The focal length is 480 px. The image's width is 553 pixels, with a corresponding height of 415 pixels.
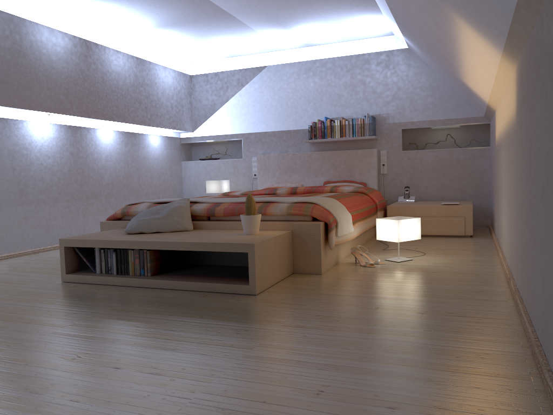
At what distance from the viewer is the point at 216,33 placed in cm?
561

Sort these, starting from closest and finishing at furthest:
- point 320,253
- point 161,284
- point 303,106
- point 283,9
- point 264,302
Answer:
point 264,302
point 161,284
point 320,253
point 283,9
point 303,106

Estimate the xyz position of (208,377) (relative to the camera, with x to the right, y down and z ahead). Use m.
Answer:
(-0.24, 0.59, 1.67)

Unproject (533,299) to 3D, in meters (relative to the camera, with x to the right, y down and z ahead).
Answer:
(1.03, 0.37, 1.93)

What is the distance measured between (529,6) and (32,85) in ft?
13.9

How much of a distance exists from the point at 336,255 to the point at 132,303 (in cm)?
162

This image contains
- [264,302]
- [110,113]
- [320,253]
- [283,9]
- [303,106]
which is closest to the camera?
[264,302]

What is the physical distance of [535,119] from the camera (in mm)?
1849

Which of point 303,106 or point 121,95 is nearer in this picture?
point 121,95

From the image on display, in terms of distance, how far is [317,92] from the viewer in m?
6.34

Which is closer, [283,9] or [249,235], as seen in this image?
[249,235]

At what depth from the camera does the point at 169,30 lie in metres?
5.45

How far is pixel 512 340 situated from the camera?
192 cm

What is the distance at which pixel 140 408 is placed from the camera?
1.46 metres

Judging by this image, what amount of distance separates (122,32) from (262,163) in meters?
2.37

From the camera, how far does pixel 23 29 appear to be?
4384mm

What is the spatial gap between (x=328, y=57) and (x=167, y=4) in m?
2.37

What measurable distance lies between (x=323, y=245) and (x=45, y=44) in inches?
133

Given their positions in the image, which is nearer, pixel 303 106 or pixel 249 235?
pixel 249 235

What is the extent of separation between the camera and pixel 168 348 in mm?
1971

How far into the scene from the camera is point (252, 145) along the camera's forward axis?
265 inches

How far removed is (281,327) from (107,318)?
2.97 ft

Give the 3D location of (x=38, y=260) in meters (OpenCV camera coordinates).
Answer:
(-2.14, 0.48, 4.31)
